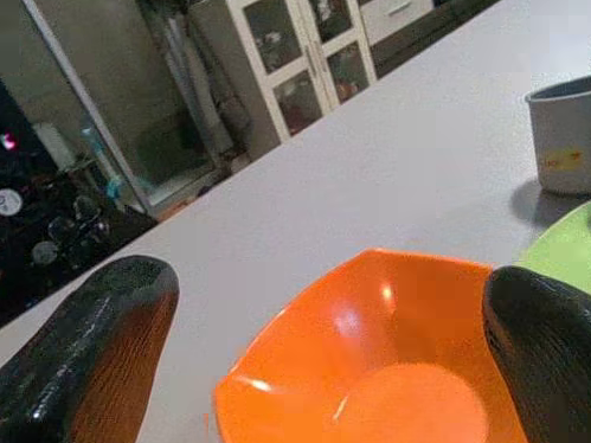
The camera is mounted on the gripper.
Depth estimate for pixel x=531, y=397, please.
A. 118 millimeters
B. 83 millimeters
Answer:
B
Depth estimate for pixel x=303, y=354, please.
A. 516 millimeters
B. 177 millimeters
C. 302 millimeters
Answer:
C
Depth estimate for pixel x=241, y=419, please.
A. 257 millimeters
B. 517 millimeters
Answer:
A
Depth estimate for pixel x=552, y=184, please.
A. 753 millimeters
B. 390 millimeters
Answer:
B
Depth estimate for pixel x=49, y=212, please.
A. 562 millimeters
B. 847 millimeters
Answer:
B
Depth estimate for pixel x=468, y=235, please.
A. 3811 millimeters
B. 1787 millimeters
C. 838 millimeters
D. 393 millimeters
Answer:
D
